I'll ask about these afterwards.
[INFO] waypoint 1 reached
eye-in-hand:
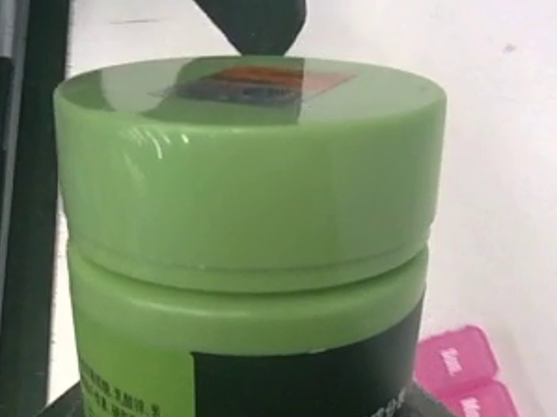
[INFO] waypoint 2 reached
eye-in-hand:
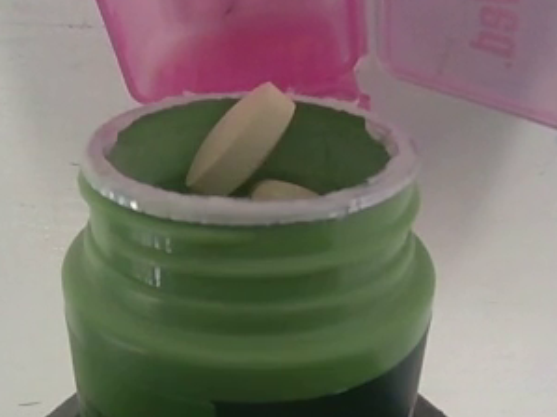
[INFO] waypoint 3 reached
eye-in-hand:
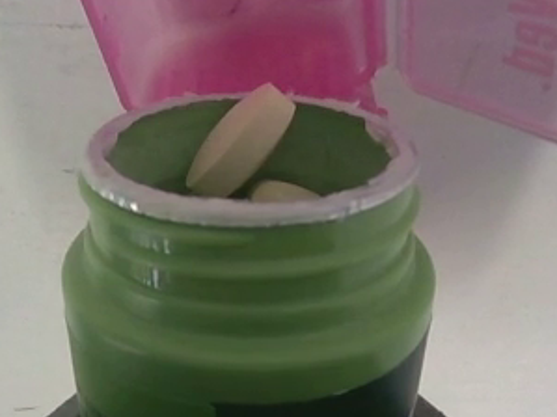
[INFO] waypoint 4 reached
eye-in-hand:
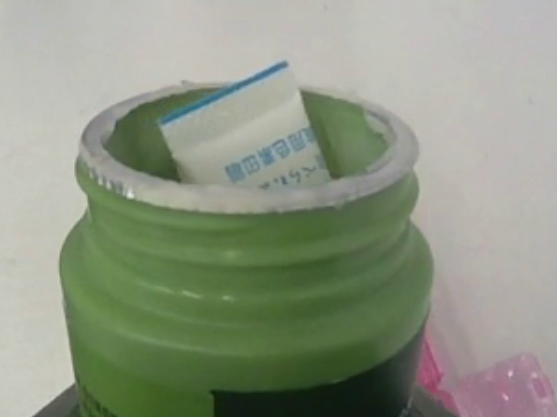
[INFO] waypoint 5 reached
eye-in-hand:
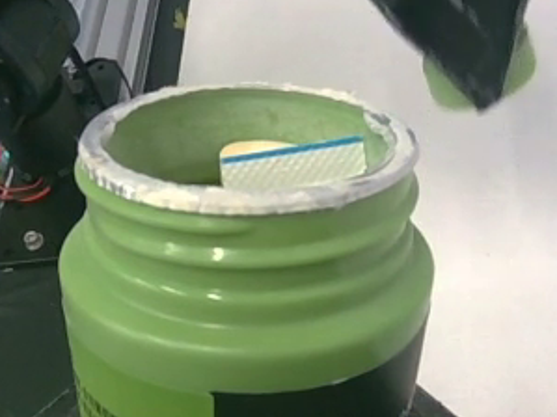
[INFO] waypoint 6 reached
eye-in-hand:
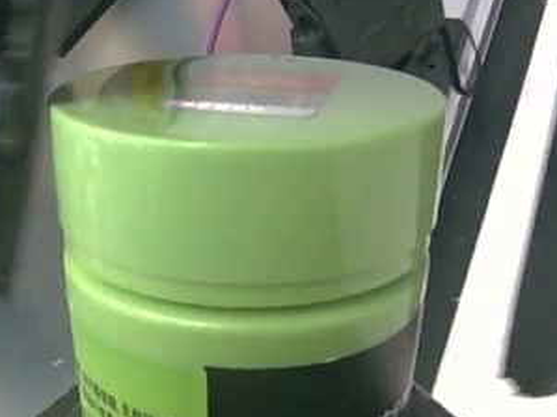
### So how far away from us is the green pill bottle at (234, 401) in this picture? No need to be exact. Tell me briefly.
Looks like 9 centimeters.

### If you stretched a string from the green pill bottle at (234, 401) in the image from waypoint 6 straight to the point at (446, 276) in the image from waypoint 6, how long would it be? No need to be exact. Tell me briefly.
Roughly 38 centimeters in a straight line.

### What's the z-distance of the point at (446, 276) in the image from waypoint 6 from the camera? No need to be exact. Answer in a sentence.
The camera is 45 centimeters from the point at (446, 276) in the image from waypoint 6.

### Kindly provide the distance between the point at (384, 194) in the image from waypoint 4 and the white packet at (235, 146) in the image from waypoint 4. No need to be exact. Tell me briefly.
Straight line: 3 centimeters.

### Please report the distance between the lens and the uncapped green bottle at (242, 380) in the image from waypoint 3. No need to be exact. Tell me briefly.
Close to 8 centimeters.

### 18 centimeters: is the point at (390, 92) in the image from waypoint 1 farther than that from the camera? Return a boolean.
False

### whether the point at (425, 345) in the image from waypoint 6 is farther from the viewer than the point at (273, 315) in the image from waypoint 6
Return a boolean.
True

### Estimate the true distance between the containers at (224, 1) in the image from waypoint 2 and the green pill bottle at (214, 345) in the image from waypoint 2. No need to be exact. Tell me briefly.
Around 6 centimeters, point to point.

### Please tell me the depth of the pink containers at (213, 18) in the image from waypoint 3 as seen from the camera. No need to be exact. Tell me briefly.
11 centimeters from the camera.

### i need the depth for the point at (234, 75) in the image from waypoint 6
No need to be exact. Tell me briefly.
Looks like 10 centimeters.

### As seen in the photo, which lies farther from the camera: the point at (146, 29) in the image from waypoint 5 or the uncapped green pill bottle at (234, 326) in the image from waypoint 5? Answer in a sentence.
That would be the point at (146, 29) in the image from waypoint 5.

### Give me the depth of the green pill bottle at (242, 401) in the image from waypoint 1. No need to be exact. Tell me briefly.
Looks like 8 centimeters.

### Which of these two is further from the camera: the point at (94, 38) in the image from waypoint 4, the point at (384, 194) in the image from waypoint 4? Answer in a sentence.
The more distant is the point at (94, 38) in the image from waypoint 4.

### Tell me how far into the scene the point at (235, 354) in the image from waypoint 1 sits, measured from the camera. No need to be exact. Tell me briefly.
8 centimeters from the camera.

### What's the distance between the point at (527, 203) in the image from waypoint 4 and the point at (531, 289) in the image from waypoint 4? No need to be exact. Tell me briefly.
They're about 4 centimeters apart.

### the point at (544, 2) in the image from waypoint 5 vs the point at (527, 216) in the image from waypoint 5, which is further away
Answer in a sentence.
The point at (544, 2) in the image from waypoint 5 is the farther one.

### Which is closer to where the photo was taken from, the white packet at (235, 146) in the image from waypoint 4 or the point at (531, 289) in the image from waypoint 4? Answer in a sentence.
That's the white packet at (235, 146) in the image from waypoint 4.

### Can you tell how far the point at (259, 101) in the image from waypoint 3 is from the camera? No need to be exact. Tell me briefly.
It's about 10 centimeters away.

